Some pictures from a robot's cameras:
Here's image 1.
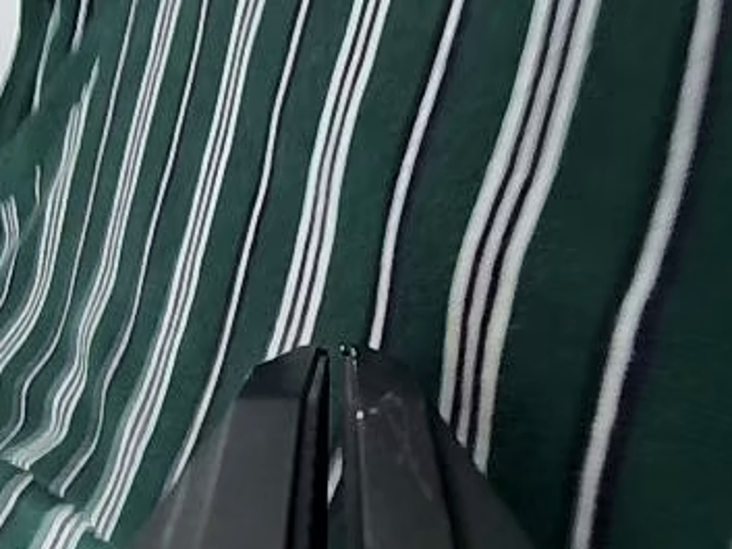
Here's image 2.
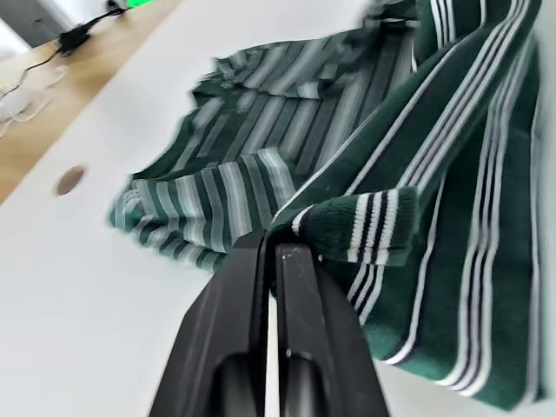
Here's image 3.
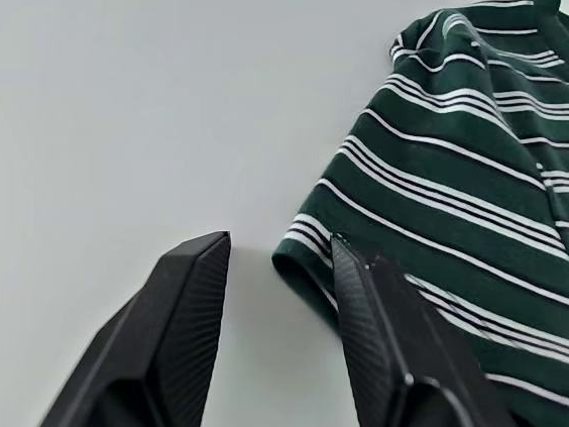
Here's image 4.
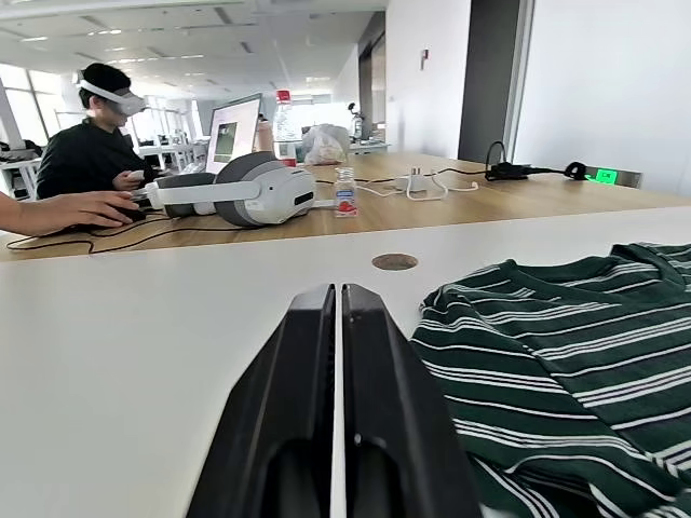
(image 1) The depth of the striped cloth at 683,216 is 85mm.
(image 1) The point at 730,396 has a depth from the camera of 65mm.
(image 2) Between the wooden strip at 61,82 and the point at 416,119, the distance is 716mm.
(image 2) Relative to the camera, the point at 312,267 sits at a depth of 68mm.
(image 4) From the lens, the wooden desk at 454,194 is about 670mm away.
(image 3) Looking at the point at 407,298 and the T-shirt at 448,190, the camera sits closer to the point at 407,298.
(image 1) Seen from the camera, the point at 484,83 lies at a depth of 112mm.
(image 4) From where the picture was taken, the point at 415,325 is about 231mm away.
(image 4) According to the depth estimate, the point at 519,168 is 811mm from the camera.
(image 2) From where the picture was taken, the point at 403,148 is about 125mm away.
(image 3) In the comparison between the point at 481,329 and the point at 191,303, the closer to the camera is the point at 191,303.
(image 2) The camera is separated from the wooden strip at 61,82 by 548mm.
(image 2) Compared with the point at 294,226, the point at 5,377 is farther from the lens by 112mm.
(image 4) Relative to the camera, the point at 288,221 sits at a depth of 539mm.
